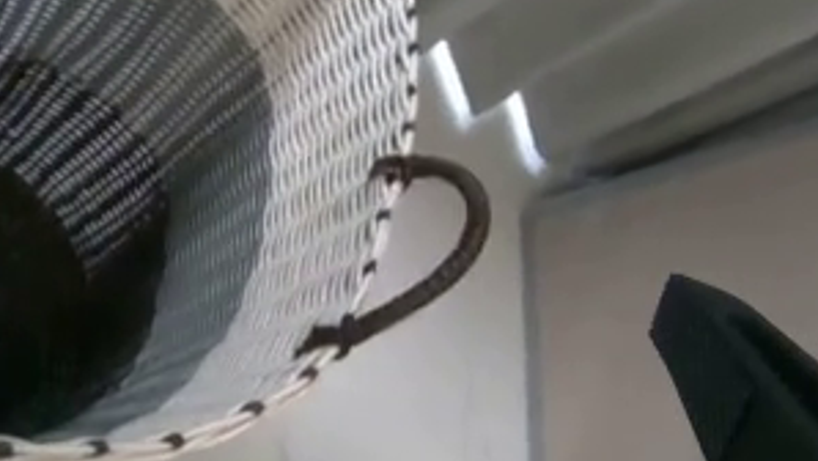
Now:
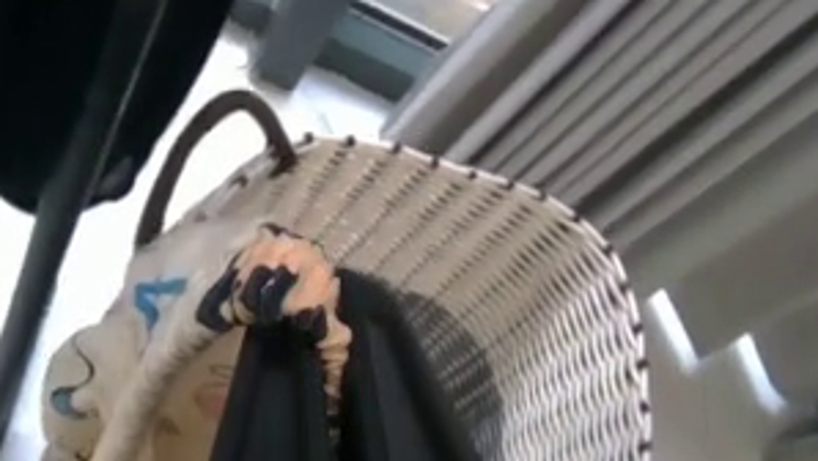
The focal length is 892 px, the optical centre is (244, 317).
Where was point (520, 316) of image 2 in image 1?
[294, 9]
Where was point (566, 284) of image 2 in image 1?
out of view
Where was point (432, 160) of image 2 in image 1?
out of view
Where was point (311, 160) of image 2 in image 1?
out of view
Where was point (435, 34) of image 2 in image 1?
out of view
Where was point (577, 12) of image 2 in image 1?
out of view
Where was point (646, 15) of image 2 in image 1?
out of view
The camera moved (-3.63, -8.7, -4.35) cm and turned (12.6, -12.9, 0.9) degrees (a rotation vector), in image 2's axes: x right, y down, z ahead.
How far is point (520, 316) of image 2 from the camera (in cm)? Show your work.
In image 1: (294, 9)
Lens distortion: small
Without the rotation = (294, 9) rotated by (-12.6, 12.9, -0.9) degrees = (491, 207)
Shift in y = 207 - 316 = -109 px
Pixels from centre = 207 - 317 = -110 px
Depth = (focal length * move down - pixels from centre * move ahead) / shift = (892 * (-8.7) - (-110) * (-4.35)) / (-109) = (-7760.4 - 478.5) / (-109) = -8238.9 / (-109) = 75.6 cm
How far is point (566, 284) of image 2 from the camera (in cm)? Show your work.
In image 1: out of view, so can't triangulate
Depth by eye: about 71.6 cm
